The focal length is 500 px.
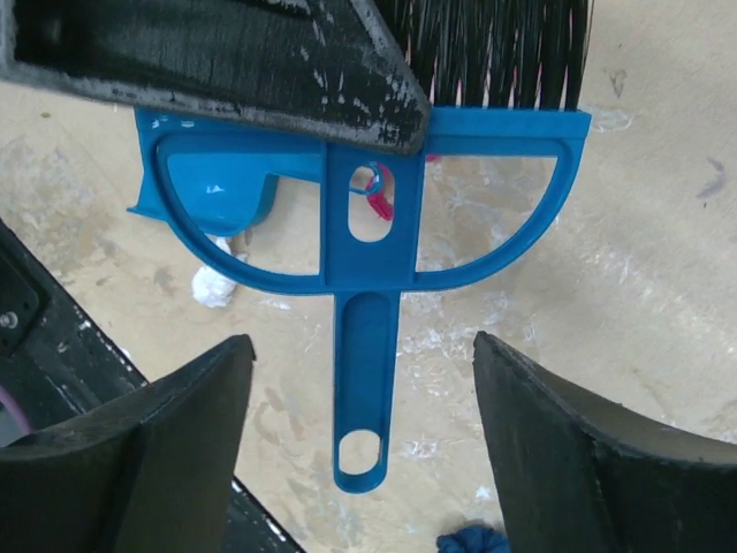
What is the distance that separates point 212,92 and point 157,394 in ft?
0.19

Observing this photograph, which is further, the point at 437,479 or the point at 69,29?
the point at 437,479

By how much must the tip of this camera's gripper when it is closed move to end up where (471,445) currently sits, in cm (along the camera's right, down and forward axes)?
(6.5, 7.3, 15.0)

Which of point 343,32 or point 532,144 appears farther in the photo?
point 532,144

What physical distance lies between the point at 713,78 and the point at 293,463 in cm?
32.9

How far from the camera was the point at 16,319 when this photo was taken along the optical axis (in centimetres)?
39.9

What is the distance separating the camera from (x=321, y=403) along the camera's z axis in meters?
0.33

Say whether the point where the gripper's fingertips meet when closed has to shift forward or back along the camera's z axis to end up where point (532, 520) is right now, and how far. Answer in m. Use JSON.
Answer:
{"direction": "back", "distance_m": 0.057}

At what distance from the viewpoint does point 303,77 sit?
0.333 feet

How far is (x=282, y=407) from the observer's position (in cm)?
33.7

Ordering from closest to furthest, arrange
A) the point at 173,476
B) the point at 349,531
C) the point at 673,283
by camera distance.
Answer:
the point at 173,476 < the point at 673,283 < the point at 349,531

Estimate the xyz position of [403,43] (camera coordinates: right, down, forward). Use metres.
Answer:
(0.008, -0.052, 0.111)

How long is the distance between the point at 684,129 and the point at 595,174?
0.05m

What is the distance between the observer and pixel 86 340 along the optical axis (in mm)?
386

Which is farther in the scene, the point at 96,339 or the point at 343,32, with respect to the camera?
the point at 96,339

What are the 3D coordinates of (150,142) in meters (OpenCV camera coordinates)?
(-0.048, -0.029, 0.110)

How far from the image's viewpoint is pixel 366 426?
0.492 ft

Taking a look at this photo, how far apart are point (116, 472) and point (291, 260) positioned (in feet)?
0.87

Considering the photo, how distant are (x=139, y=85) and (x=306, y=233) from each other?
0.23m

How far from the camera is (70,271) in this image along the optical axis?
39.1 cm

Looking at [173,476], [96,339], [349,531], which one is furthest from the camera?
[96,339]

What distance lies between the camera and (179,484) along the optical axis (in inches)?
3.46

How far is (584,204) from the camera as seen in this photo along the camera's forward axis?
10.66 inches

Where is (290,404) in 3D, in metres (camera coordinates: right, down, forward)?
(-0.052, 0.086, 0.335)

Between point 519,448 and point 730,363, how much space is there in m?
0.22

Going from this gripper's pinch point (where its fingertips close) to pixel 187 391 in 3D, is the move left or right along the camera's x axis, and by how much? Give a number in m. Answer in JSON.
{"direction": "left", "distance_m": 0.032}

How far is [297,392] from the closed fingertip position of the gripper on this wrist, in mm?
196
